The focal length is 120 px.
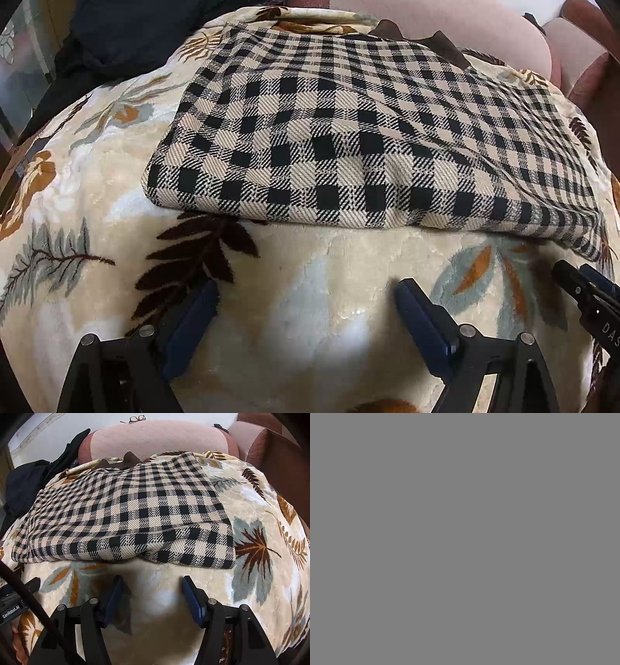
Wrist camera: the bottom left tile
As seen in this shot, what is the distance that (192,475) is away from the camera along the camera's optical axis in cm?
18.2

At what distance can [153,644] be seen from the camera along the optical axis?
0.276 feet

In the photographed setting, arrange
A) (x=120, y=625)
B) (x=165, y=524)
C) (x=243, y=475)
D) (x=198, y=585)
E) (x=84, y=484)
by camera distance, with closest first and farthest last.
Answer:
(x=120, y=625), (x=198, y=585), (x=165, y=524), (x=84, y=484), (x=243, y=475)

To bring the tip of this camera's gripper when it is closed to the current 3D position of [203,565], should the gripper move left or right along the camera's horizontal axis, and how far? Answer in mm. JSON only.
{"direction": "right", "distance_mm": 53}

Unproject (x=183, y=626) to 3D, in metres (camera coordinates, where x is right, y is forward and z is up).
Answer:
(0.029, 0.093, -0.077)

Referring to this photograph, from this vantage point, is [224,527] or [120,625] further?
[224,527]

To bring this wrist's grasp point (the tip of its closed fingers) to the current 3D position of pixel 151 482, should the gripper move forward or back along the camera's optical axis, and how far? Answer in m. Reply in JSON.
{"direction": "forward", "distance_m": 0.049}

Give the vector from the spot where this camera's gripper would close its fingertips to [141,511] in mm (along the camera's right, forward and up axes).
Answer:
(-16, 18, 81)

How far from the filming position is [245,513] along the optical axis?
0.176 m

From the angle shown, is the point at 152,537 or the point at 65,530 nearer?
the point at 152,537

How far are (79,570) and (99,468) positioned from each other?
1.065ft

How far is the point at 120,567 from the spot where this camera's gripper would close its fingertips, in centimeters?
4.1

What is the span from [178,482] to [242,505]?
14.8 cm

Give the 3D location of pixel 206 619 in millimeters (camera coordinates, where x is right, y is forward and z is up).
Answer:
(35, 61, -48)

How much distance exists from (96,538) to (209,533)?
122 millimetres

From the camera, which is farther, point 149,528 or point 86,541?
point 149,528

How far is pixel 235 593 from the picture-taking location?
0.351ft

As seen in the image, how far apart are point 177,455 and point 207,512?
0.387 meters

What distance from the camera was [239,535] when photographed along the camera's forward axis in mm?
152

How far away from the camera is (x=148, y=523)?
0.143 metres

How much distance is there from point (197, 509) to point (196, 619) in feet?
0.427

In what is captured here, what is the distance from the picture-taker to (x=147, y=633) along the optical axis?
9.1 cm

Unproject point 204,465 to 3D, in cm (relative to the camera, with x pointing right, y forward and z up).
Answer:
(18.4, 32.8, 29.0)

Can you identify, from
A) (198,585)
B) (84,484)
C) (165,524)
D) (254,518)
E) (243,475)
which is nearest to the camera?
(198,585)

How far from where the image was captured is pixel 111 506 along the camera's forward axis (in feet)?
0.509

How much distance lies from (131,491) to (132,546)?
9.7 centimetres

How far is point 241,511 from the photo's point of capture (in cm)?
18.0
